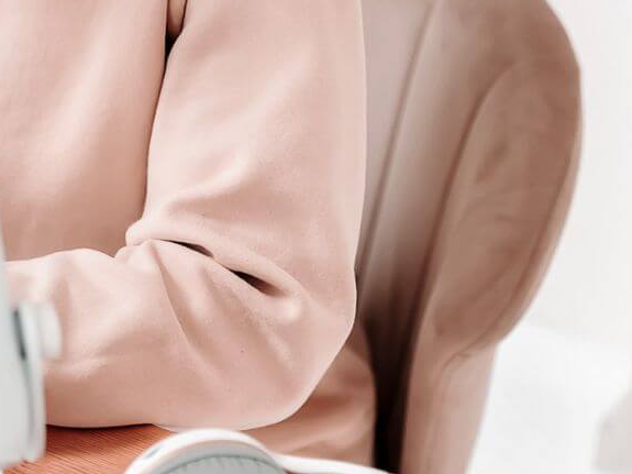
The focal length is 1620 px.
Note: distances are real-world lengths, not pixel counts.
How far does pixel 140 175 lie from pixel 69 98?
77 mm

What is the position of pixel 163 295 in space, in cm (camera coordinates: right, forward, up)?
(-9, 92, -3)

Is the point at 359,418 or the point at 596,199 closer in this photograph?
the point at 359,418

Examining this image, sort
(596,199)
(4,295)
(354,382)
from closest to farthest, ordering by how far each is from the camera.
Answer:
(4,295), (354,382), (596,199)

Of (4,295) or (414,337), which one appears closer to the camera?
(4,295)

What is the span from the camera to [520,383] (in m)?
2.35

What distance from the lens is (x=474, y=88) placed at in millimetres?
1266

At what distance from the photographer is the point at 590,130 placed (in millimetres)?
2152

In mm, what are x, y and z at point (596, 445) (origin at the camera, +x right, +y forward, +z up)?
(313, 1863, -235)

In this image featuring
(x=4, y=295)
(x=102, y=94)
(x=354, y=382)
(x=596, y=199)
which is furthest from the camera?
(x=596, y=199)

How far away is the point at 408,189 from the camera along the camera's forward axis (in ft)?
4.28

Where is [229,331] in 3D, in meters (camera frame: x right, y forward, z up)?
(-0.05, 0.94, -0.06)

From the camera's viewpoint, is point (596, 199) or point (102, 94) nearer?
point (102, 94)

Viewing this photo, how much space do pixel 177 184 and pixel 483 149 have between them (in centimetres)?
33

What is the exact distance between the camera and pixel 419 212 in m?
1.30

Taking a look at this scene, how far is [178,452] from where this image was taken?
72cm

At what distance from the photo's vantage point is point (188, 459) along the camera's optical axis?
2.36ft

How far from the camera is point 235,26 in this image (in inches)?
40.0

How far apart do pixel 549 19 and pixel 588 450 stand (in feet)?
3.66

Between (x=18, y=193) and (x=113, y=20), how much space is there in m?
0.15

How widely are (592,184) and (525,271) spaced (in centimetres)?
97

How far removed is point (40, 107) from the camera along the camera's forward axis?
112cm

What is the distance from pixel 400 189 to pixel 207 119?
332 millimetres
